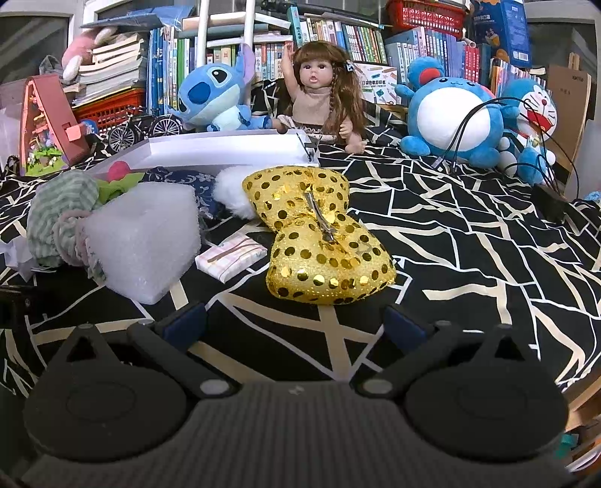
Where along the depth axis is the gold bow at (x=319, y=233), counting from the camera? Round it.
Approximately 16 cm
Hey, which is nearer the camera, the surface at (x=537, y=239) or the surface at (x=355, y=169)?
The surface at (x=537, y=239)
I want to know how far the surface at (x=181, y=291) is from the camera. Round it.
Approximately 17 cm
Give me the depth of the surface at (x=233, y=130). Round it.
Approximately 50 cm
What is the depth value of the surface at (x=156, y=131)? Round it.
Approximately 54 cm
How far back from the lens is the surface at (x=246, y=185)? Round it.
Approximately 19 cm
